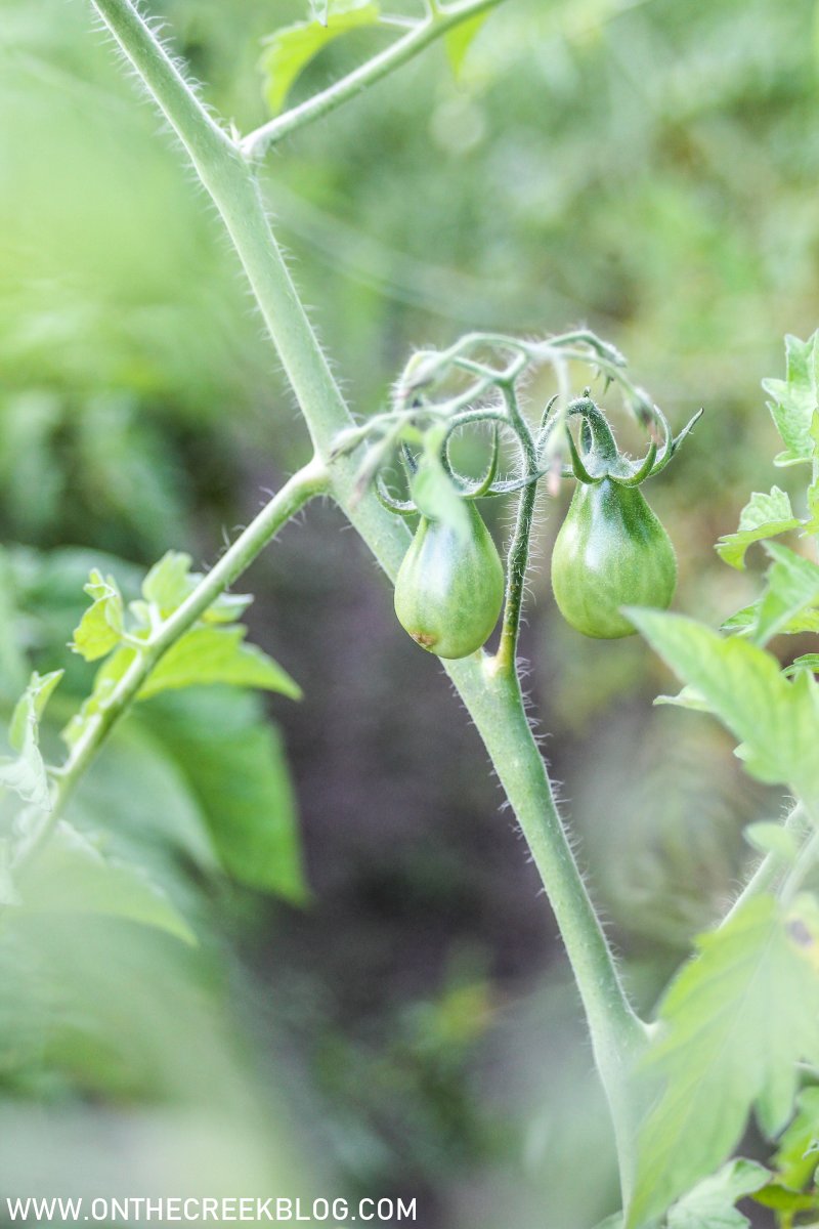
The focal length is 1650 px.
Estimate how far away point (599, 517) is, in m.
0.31
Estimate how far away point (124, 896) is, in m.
0.36
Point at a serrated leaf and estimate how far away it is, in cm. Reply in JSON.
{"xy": [204, 664], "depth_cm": 39.4}
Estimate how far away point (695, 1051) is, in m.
0.26
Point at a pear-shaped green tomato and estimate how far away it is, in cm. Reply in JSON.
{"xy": [610, 559], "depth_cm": 30.3}
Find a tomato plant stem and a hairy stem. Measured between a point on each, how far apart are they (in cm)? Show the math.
Tomato plant stem: pixel (517, 542), depth ≈ 30.0 cm
Hairy stem: pixel (170, 638), depth ≈ 34.7 cm
Difference in the image plane ≈ 7.2 cm
Depth difference = 34.7 - 30.0 = 4.7 cm
Distance = sqrt(difference in the image plane^2 + depth difference^2) = sqrt(7.2^2 + 4.7^2) = 8.6 cm
